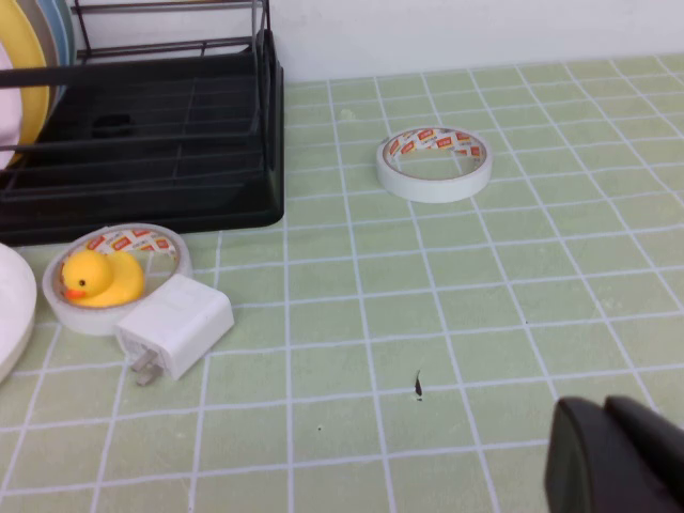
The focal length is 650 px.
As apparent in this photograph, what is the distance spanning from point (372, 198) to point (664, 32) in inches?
15.91

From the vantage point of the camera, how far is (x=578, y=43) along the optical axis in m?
0.677

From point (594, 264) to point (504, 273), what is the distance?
2.43 inches

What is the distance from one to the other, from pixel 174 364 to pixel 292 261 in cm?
12.0

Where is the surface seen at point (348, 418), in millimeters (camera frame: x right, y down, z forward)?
(5, 81, 353)

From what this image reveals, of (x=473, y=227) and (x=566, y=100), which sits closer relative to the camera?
(x=473, y=227)

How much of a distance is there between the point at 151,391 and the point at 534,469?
212 millimetres

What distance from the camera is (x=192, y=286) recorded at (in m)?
0.395

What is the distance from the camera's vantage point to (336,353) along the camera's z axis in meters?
0.388

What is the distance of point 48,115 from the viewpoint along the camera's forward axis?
50.4 cm

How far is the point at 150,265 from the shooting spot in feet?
1.499

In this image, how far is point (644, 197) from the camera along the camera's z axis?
497 millimetres

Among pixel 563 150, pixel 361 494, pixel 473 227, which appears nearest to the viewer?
pixel 361 494

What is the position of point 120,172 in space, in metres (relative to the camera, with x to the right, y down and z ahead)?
(-0.163, -0.073, 0.485)

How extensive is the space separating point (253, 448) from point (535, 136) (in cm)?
37.6

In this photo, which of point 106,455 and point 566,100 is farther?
point 566,100

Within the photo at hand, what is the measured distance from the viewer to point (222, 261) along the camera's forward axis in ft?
1.497

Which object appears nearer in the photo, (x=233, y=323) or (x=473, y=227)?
(x=233, y=323)

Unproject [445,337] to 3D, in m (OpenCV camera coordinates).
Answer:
(0.064, 0.041, 0.396)

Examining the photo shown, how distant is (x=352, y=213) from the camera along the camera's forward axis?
0.493 meters

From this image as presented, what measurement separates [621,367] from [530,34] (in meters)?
0.417

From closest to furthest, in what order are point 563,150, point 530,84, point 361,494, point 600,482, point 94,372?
point 600,482
point 361,494
point 94,372
point 563,150
point 530,84

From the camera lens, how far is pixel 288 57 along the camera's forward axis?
2.159 feet
